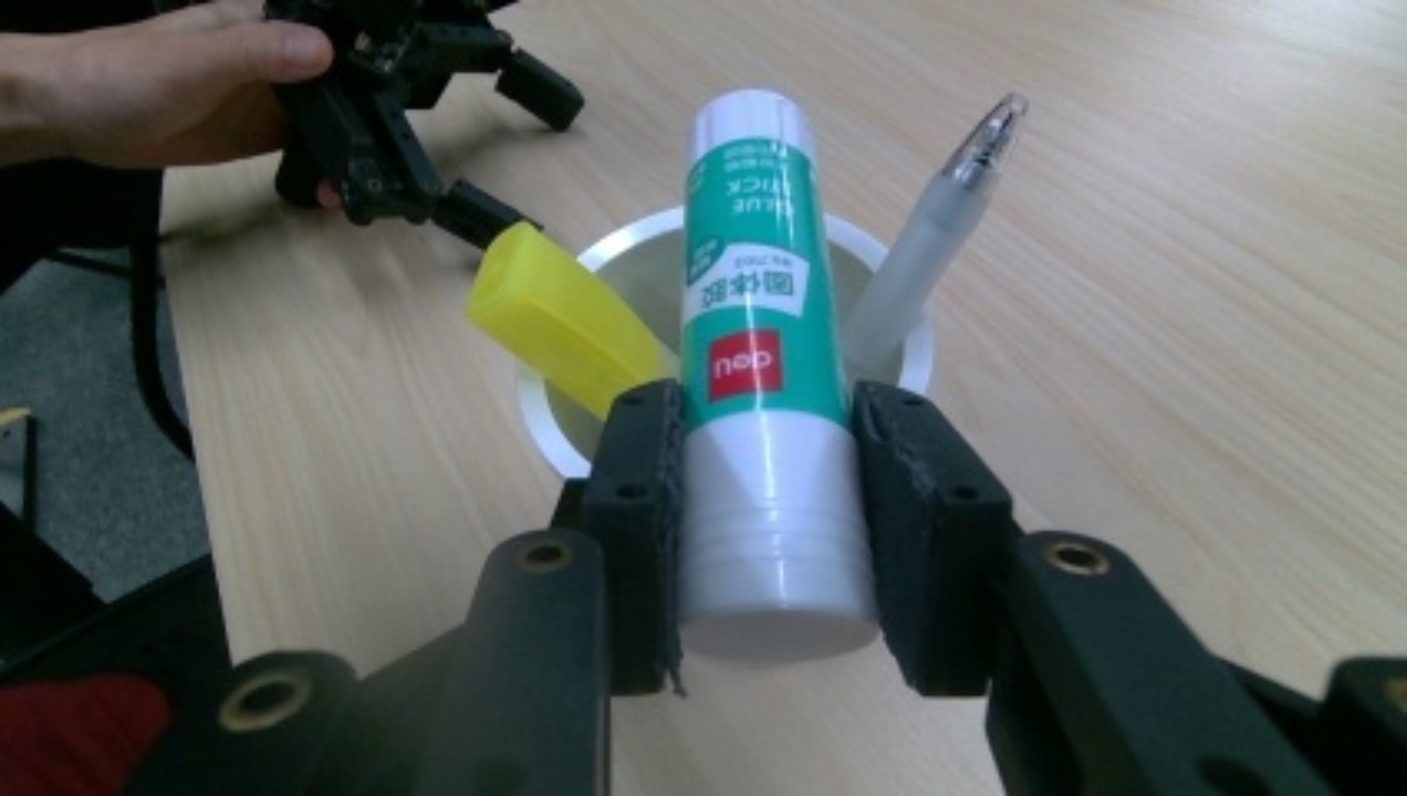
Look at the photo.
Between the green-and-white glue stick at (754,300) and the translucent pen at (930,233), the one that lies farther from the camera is the translucent pen.
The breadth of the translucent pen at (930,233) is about 1.0 cm.
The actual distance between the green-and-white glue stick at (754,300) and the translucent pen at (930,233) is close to 4.3 cm.
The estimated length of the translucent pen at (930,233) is 5.6 cm.
